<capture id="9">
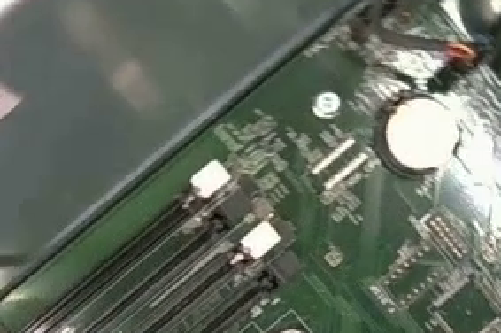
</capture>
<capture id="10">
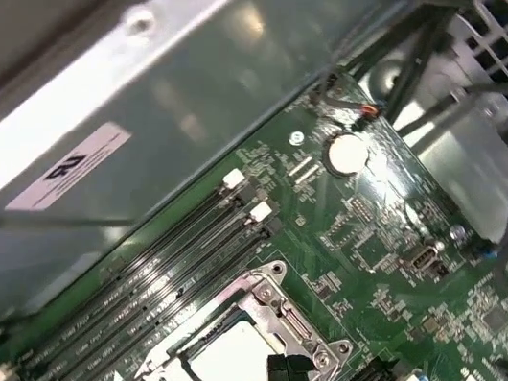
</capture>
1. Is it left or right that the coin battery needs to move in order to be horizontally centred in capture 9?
left
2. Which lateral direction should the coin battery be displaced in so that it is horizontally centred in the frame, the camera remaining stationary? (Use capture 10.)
left
